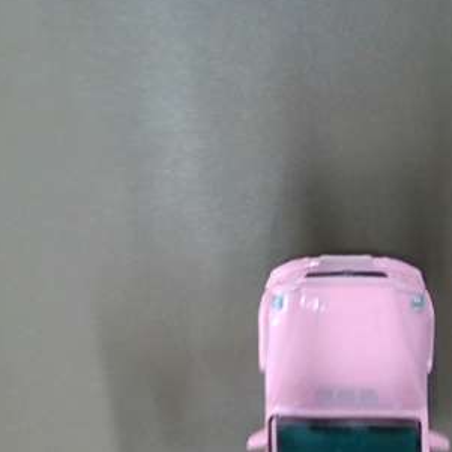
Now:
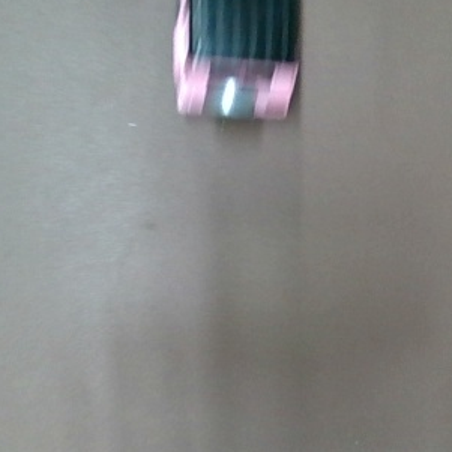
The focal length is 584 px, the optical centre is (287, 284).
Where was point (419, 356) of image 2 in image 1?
out of view
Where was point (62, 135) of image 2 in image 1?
out of view
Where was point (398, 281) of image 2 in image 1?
out of view
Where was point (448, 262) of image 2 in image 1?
out of view
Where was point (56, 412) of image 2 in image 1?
out of view
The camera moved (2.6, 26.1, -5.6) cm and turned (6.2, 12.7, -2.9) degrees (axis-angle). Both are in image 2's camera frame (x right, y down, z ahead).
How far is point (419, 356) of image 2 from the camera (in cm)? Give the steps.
Match in image 1: out of view, so can't triangulate
Estimated depth ≈ 29.3 cm
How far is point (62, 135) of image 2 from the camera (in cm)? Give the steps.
Match in image 1: out of view, so can't triangulate
Estimated depth ≈ 25.8 cm
